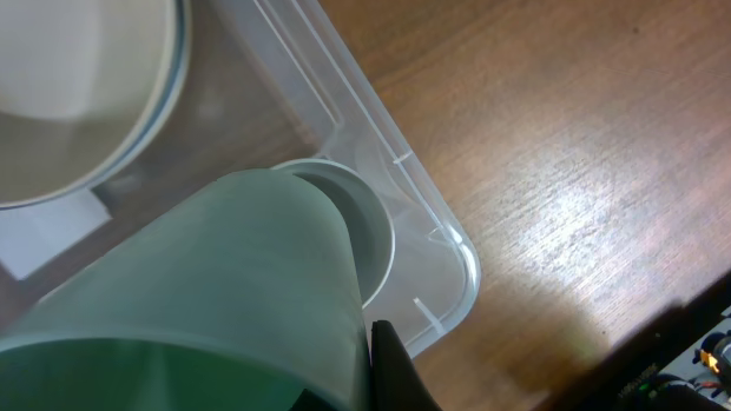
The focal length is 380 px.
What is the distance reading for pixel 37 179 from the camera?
21.1 cm

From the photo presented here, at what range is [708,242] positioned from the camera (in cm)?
34.8

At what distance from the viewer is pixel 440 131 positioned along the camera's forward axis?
29.4cm

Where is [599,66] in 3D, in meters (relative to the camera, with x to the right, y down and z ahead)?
(0.194, -0.115, 0.312)

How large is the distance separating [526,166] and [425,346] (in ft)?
0.552

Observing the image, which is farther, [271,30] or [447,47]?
[447,47]

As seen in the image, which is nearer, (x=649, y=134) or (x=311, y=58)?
(x=311, y=58)

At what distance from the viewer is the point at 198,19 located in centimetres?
25.8

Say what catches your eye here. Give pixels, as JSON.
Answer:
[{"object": "cup", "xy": [192, 311]}]

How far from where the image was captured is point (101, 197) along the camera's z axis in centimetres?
25.8

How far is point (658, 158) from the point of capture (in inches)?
12.99

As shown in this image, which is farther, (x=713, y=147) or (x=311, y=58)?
(x=713, y=147)

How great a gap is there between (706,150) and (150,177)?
46.2cm

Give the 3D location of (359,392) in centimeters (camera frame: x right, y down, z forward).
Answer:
(-0.1, 3.2, 6.6)

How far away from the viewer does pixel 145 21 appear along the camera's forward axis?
21.3cm

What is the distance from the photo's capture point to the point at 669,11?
1.043 ft

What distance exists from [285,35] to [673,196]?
0.357 meters

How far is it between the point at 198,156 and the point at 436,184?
0.175 meters
